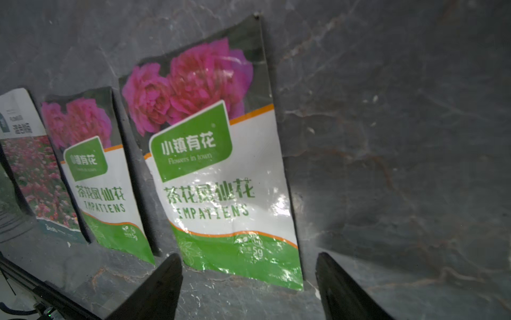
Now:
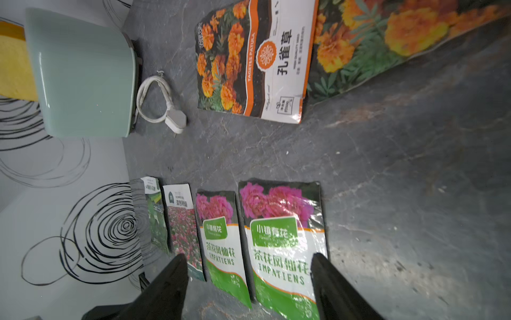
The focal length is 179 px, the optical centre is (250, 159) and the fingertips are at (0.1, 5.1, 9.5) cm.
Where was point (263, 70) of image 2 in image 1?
out of view
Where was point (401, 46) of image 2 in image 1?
out of view
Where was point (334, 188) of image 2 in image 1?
[285, 40]
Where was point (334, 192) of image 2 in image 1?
[284, 50]
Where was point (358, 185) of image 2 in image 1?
[327, 25]
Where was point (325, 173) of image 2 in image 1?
[271, 11]
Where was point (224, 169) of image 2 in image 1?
[85, 44]
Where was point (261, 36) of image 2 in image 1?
out of view
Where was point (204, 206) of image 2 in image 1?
[60, 124]
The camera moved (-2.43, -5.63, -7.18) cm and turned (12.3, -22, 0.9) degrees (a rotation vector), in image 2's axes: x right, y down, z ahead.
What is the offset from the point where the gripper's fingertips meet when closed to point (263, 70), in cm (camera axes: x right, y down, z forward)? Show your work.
Same point in image 1: out of view, so can't triangulate
Estimated depth ≈ 17.5 cm
Right of the camera ≈ 1.3 cm
Down from the camera ≈ -8.1 cm
From the fingertips = (right, down, depth) - fingertips = (1.3, -8.1, 17.5) - (0.1, 5.1, 9.5) = (1.2, -13.2, 8.0) cm
Between the fingers? no
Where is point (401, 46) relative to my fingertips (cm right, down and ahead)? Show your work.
Same point in image 1: out of view, so can't triangulate
Estimated depth ≈ 11.0 cm
Right of the camera ≈ 9.4 cm
Down from the camera ≈ -6.5 cm
From the fingertips = (right, down, depth) - fingertips = (9.4, -6.5, 11.0) - (0.1, 5.1, 9.5) = (9.3, -11.6, 1.5) cm
Between the fingers? no
